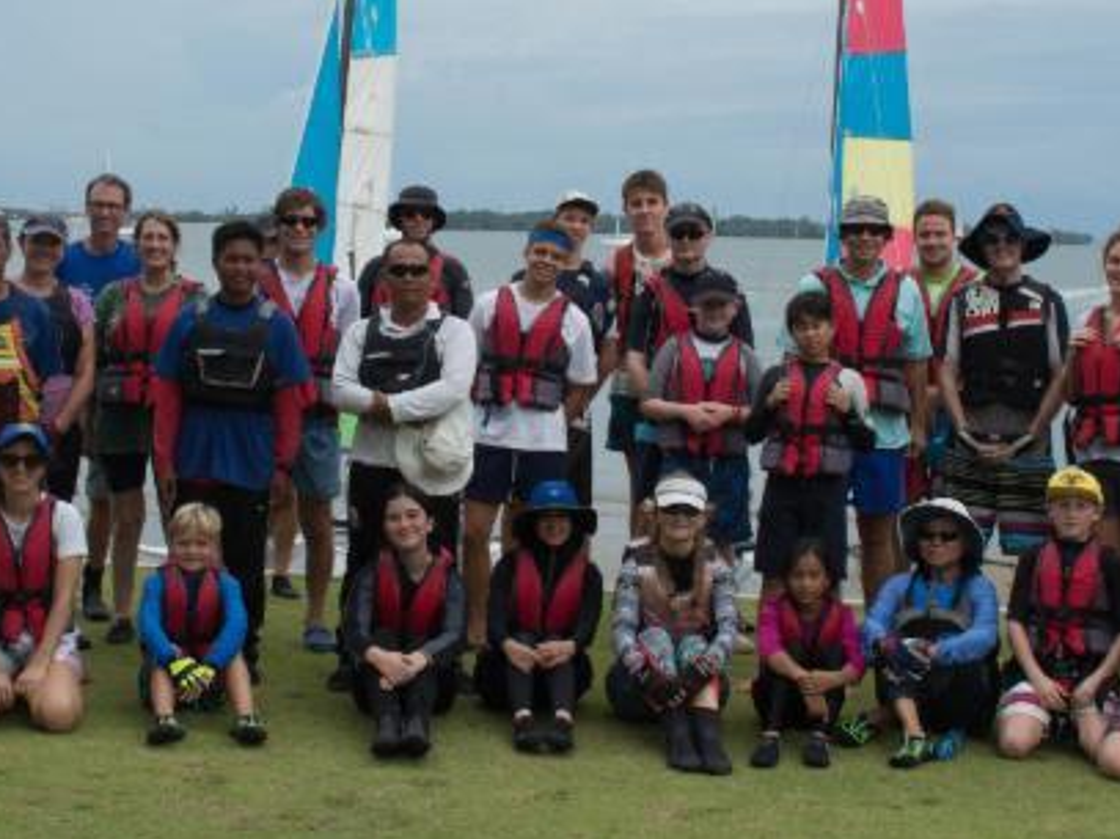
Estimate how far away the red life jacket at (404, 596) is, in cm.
579.3
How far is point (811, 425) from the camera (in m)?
6.125
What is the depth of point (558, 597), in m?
5.848
